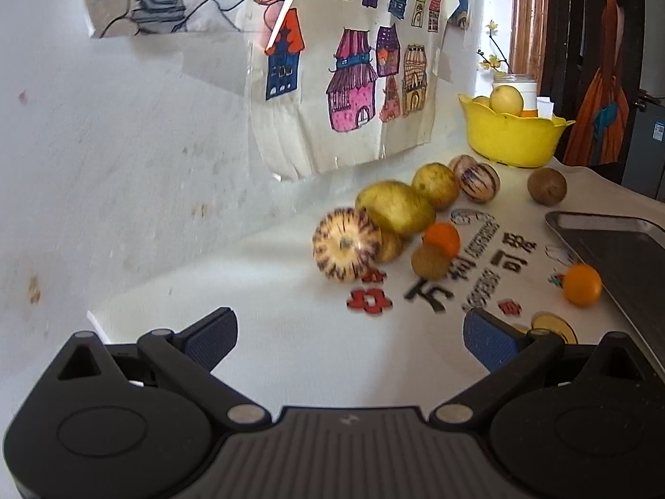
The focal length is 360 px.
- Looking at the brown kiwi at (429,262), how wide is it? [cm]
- About 3.0 centimeters.
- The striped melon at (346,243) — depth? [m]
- About 0.237 meters.
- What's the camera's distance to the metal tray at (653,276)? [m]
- About 0.269 meters.
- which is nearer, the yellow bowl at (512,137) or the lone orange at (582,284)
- The lone orange.
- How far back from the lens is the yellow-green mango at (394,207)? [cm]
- About 28.6 centimeters.
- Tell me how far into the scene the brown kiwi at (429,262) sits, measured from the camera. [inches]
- About 10.2 inches.
